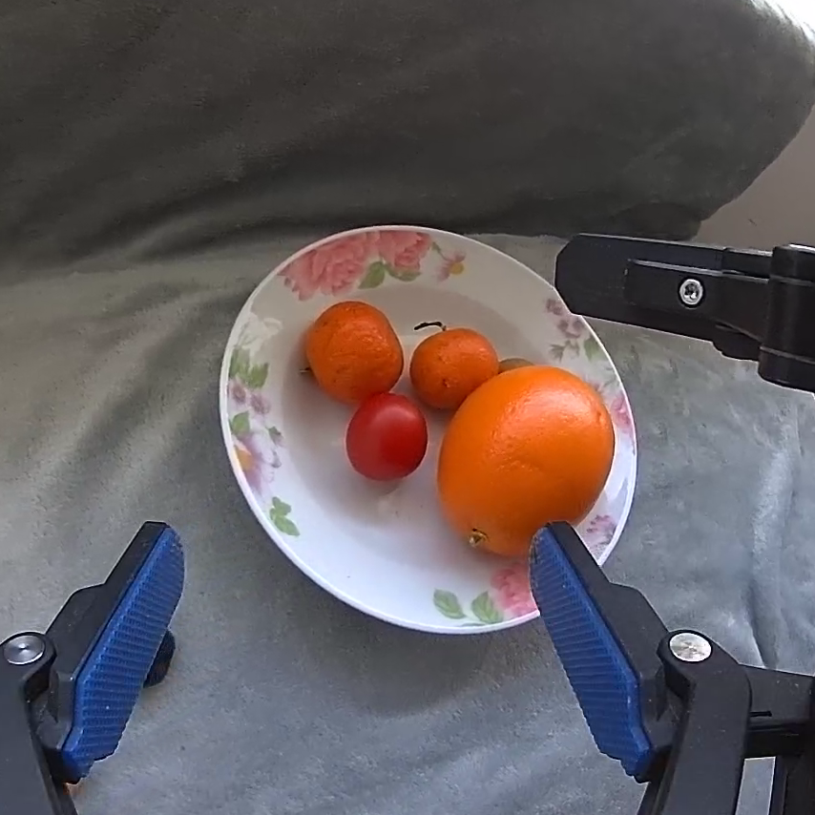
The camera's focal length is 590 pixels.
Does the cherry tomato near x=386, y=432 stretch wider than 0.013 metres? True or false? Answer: True
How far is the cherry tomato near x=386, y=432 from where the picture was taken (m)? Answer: 0.216 metres
